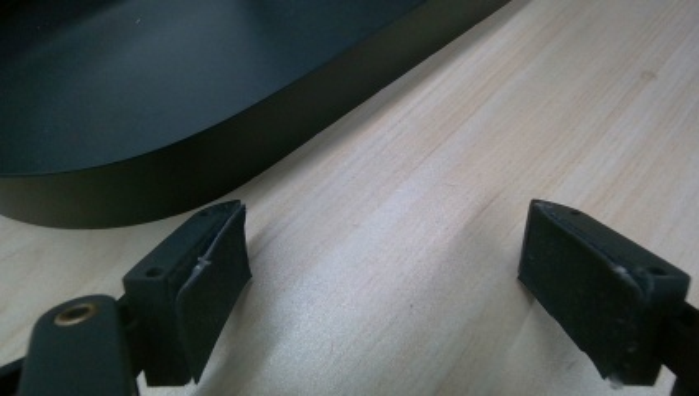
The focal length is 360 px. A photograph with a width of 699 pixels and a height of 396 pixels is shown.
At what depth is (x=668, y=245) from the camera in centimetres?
10.8

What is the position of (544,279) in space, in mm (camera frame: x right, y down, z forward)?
(45, 19, 81)

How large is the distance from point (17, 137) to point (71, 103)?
0.066ft

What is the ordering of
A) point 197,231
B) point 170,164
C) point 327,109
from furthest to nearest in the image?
point 327,109, point 170,164, point 197,231

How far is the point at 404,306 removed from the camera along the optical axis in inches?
3.95

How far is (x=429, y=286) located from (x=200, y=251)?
6.3cm

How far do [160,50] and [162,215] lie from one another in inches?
3.36

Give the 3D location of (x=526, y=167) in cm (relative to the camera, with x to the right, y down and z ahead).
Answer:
(6.0, -1.1, 12.2)

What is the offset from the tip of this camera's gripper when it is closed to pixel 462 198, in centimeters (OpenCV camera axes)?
(2.7, -0.7, 0.3)

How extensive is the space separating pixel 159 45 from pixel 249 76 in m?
0.044

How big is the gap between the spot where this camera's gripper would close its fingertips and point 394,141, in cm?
3.1

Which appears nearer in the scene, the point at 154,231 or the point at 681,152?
the point at 154,231

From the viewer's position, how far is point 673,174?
120 millimetres

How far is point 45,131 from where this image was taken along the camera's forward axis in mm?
117

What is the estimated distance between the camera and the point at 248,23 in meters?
0.154

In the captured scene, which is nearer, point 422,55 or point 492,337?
point 492,337

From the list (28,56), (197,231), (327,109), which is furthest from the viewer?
(28,56)

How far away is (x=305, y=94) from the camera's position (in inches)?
4.31

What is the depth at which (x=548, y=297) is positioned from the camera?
8.1cm

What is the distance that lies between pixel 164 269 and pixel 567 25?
18.3 cm

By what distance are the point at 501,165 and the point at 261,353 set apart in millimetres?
96

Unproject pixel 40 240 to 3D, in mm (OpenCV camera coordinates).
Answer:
(-94, 13, 108)

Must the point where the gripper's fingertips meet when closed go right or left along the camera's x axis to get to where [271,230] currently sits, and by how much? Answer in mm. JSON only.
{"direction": "left", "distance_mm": 34}

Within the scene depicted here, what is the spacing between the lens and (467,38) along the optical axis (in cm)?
15.2

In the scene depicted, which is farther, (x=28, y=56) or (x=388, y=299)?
(x=28, y=56)

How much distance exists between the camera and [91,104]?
0.407ft

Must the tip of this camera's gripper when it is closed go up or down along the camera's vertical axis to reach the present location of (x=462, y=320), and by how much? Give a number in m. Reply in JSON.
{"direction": "down", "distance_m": 0.026}
